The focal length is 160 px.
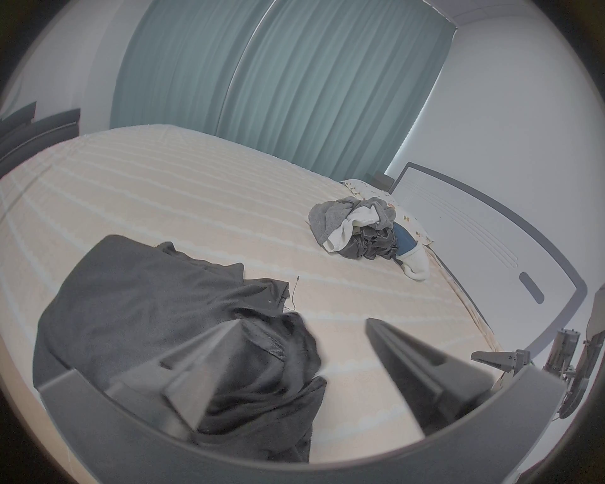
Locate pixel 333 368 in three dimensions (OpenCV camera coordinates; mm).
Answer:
(39, 157, 170)

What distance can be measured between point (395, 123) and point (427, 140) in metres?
0.401

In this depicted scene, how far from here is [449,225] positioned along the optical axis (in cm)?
71.3

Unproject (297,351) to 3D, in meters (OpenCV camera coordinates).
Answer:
(-0.004, 0.116, 0.155)

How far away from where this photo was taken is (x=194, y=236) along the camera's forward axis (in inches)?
9.51

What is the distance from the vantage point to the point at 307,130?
131.2 cm

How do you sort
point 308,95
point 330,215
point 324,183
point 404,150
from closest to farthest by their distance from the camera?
1. point 330,215
2. point 324,183
3. point 308,95
4. point 404,150

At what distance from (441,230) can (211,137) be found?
156.5 cm

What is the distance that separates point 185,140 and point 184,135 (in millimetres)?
162

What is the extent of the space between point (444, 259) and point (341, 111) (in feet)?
4.648

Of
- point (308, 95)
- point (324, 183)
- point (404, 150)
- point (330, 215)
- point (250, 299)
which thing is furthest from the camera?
point (404, 150)

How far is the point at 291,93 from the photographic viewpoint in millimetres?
1105

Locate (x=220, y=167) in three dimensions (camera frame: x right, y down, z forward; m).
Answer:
(-0.295, -0.273, 0.527)

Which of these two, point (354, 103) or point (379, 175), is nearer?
point (354, 103)

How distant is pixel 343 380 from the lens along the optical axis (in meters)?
0.160

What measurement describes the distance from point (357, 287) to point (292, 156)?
4.803ft

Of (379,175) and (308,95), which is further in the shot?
(379,175)

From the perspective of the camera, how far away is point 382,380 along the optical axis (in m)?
0.172

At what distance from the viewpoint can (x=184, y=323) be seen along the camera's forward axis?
12.6 centimetres

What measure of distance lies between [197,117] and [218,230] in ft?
5.518

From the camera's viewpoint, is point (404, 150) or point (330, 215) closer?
point (330, 215)

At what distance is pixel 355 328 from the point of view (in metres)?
0.234

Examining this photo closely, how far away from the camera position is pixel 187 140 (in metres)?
0.698
